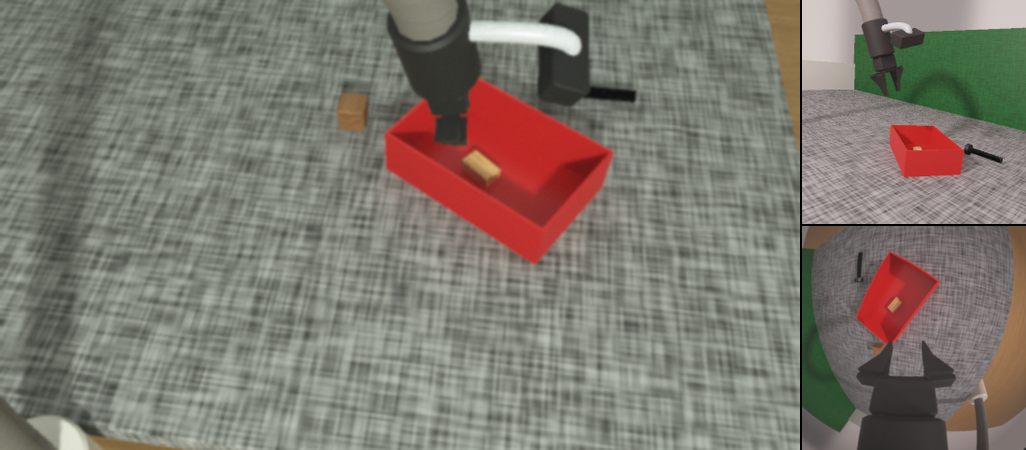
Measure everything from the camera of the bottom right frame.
Query: whats closer to the camera the block at (895, 304) or the cube at (877, 348)
Return JSON.
Result: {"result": "block"}
Query: whats closer to the camera the bolt at (859, 268) or the spot at pixel (974, 254)
Return JSON.
Result: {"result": "spot at pixel (974, 254)"}
Query: whats closer to the camera the spot at pixel (965, 364) or the spot at pixel (983, 308)
Return JSON.
Result: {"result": "spot at pixel (983, 308)"}
Query: whats closer to the camera the spot at pixel (815, 313) or the spot at pixel (959, 317)
Return JSON.
Result: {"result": "spot at pixel (959, 317)"}
Query: whats closer to the camera the spot at pixel (972, 255) or the spot at pixel (846, 281)
Return JSON.
Result: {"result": "spot at pixel (972, 255)"}
